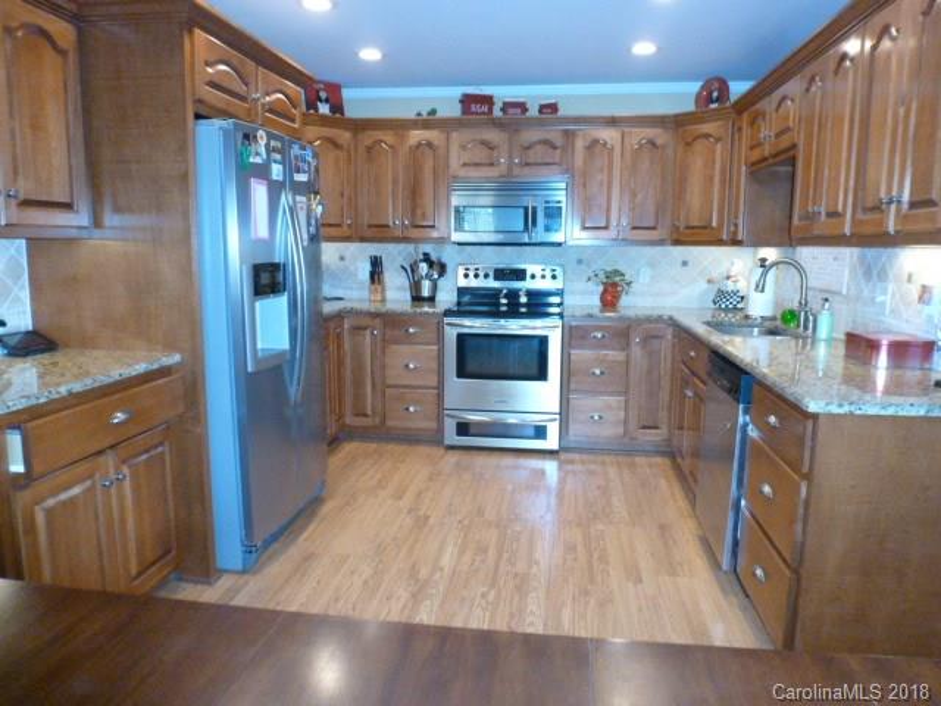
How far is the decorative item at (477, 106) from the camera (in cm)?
441.2
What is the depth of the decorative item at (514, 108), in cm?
426.5
